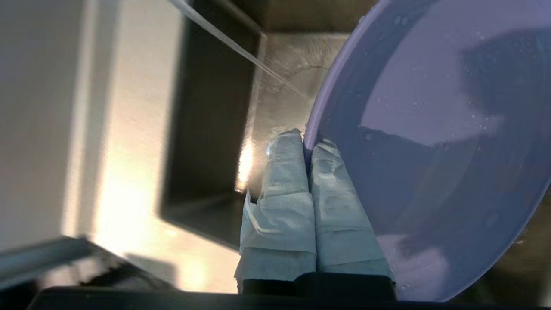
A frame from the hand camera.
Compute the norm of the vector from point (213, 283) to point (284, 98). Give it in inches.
15.7 inches
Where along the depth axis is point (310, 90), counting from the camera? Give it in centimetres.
It's about 59.9 centimetres away.
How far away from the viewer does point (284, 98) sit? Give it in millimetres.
It's 627 millimetres away.
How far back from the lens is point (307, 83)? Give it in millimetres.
It's roughly 605 millimetres from the lens.
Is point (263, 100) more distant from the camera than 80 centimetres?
No
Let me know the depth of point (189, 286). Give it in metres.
Its depth is about 0.458 metres.
